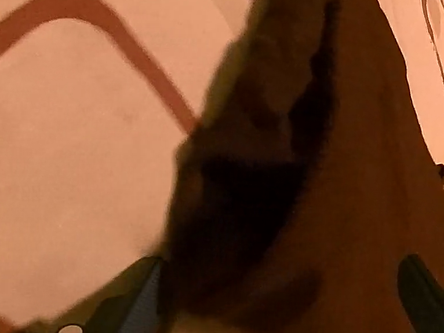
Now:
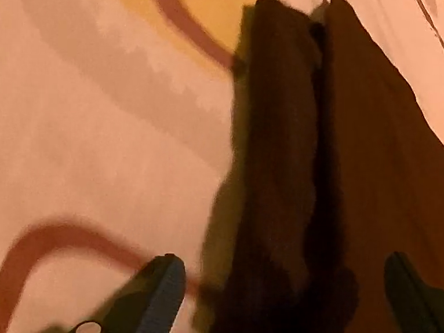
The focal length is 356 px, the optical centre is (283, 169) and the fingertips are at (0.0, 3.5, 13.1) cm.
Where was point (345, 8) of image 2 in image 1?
out of view
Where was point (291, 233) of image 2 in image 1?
[285, 90]
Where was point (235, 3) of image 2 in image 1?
out of view
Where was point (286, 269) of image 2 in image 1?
[276, 111]
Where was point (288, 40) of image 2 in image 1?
out of view
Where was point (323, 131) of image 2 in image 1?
[327, 37]
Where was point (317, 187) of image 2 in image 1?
[314, 72]
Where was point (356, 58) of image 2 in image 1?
[363, 15]
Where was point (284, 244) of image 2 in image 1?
[278, 94]
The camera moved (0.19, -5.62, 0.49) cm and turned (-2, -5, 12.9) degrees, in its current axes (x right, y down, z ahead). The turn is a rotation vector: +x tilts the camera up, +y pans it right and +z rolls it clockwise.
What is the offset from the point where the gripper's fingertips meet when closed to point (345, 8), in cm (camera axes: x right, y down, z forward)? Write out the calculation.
In image 1: out of view, so can't triangulate
Depth ~ 21.9 cm
Right of the camera ~ 4.1 cm
Down from the camera ~ -10.8 cm
Offset = (right, down, depth) - fingertips = (4.1, -10.8, 21.9) - (0.0, 3.5, 13.1) = (4.1, -14.3, 8.8) cm
Would closing now pinch that exact spot? no
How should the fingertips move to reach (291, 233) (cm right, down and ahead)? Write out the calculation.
In image 1: (285, 90)
Lens distortion: small
Corrected for the turn = (285, 90) rotated by (2, 5, -12.9) degrees = (297, 75)
Shift in y = 75 - 233 = -158 px
Pixels from centre = 75 - 169 = -94 px
Depth = (focal length * move down - pixels from centre * move ahead) / shift = (356 * (-5.62) - (-94) * 0.49) / (-158) = (-2000.72 - (-46.06)) / (-158) = -1954.66 / (-158) = 12.4 cm
Right of the camera = (x - centre x) * depth / focal length = (291 - 283) * 12.4 / 356 = 0.3 cm
Down from the camera = (y - centre y) * depth / focal length = (233 - 169) * 12.4 / 356 = 2.2 cm
Offset = (right, down, depth) - fingertips = (0.3, 2.2, 12.4) - (0.0, 3.5, 13.1) = (0.3, -1.3, -0.7) cm
Would closing now pinch that exact spot? maybe
